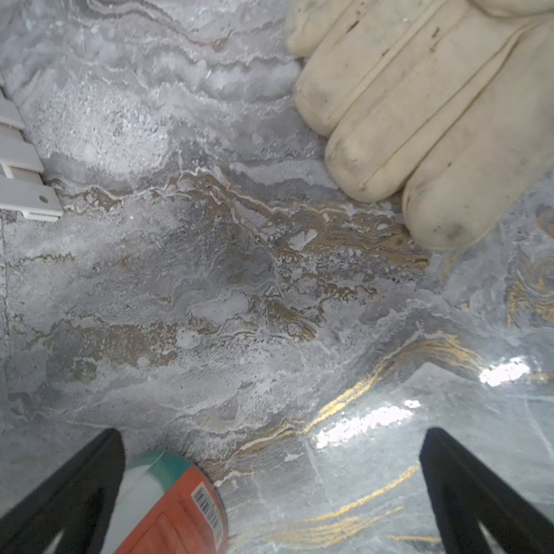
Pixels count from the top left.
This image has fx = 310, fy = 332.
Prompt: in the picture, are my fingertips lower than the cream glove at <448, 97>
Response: Yes.

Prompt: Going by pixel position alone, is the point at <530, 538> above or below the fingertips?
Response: The point at <530, 538> appears below the fingertips in the photo.

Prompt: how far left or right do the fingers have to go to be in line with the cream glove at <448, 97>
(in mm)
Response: Best guess: 74 mm right.

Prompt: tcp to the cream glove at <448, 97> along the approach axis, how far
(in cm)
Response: About 9.1 cm along the axis.

